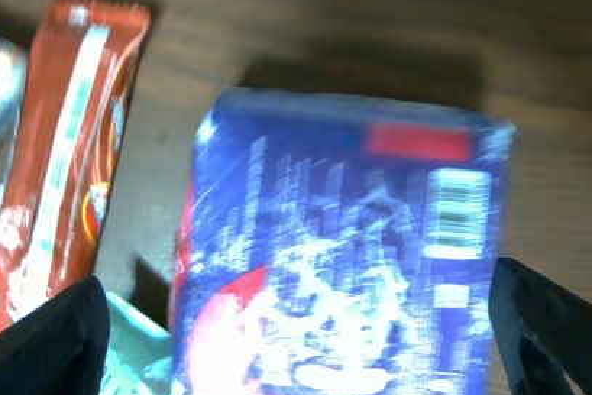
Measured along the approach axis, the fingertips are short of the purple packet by 64 millimetres.
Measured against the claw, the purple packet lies right.
